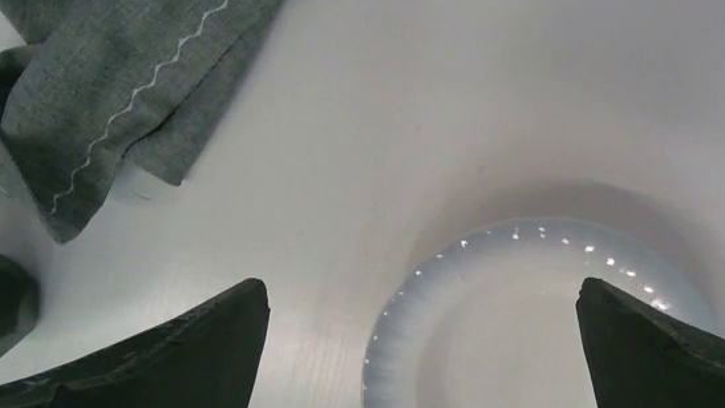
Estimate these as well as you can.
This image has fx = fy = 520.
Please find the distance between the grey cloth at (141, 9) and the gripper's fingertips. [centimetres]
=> 29.2 centimetres
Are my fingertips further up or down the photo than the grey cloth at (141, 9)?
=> down
